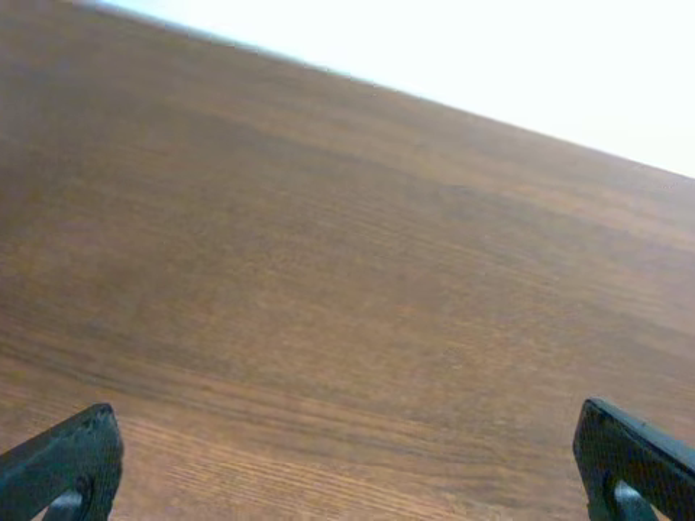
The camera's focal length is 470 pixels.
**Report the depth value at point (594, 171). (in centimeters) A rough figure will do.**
51 centimeters

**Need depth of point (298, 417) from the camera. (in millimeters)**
270 millimeters

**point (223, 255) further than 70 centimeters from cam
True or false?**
False

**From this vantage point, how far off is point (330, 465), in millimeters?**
257 millimeters

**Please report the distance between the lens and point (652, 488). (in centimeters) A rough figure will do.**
7 centimeters

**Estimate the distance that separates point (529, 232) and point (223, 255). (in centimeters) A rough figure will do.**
27 centimeters

